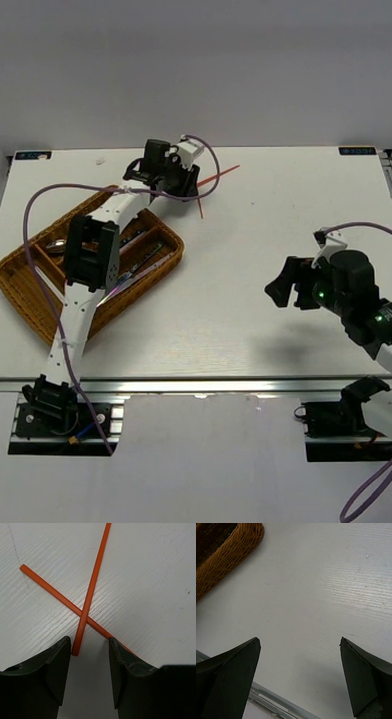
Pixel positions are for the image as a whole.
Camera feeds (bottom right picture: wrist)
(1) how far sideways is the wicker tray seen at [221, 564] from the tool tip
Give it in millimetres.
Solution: 182 millimetres left
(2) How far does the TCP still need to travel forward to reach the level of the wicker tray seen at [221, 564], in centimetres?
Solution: about 23.6 centimetres
